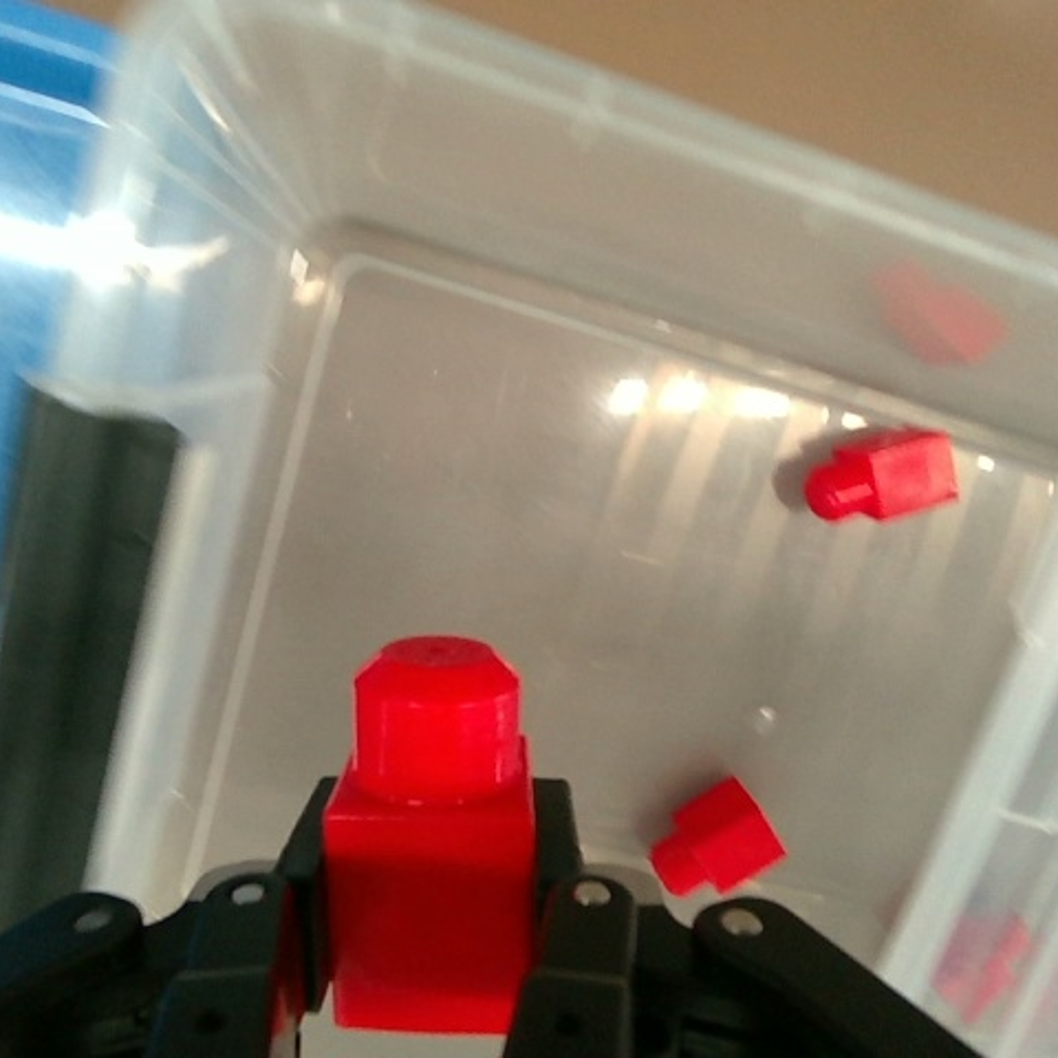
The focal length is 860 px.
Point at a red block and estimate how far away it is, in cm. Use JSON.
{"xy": [428, 851], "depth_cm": 12.7}
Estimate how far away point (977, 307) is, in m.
0.24
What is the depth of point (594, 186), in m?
0.23
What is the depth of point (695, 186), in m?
0.21
